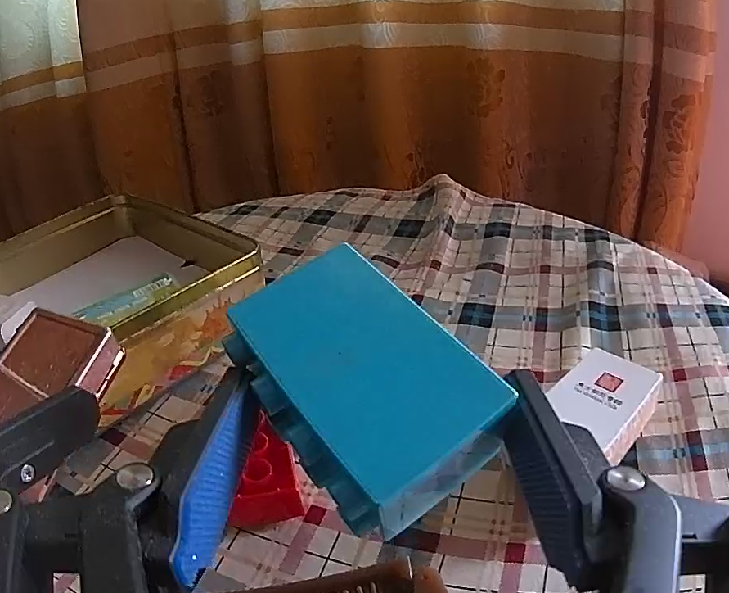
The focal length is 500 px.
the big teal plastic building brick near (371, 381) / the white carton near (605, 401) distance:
142 millimeters
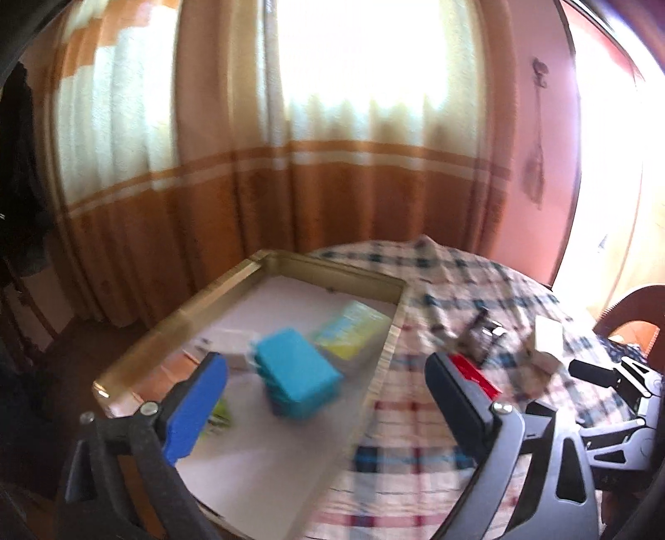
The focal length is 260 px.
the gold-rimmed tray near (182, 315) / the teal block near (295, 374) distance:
140 millimeters
